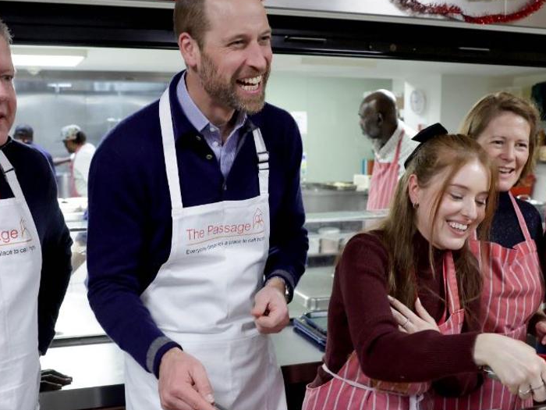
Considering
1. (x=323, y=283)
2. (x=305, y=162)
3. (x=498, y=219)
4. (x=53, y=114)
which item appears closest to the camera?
(x=498, y=219)

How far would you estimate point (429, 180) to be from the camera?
174cm

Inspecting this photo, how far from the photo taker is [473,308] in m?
1.88

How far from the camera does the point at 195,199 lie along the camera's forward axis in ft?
5.56

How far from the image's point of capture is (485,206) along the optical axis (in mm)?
1809

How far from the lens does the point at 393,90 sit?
7353 millimetres

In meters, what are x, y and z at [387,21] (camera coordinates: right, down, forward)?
(0.45, -0.72, 2.70)

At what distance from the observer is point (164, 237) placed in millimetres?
1699

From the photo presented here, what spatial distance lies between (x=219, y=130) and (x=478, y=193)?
0.68 m

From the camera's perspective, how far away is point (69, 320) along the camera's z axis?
2.82m

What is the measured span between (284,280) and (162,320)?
1.14ft

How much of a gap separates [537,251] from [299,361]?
3.02 feet

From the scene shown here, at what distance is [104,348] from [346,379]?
125cm

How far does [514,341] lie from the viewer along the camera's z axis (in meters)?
1.33

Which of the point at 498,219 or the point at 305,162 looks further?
the point at 305,162

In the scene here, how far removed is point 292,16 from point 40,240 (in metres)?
1.42

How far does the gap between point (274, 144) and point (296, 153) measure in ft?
0.32

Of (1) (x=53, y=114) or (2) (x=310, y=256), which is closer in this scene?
(2) (x=310, y=256)

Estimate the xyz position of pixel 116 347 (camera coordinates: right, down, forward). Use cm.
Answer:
(-62, 57, 262)

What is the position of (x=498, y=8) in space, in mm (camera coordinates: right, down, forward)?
(882, -769, 2724)

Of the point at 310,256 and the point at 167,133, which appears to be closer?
the point at 167,133

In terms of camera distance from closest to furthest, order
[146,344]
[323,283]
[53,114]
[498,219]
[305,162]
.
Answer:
[146,344] < [498,219] < [323,283] < [53,114] < [305,162]

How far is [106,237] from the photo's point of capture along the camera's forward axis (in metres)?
1.65
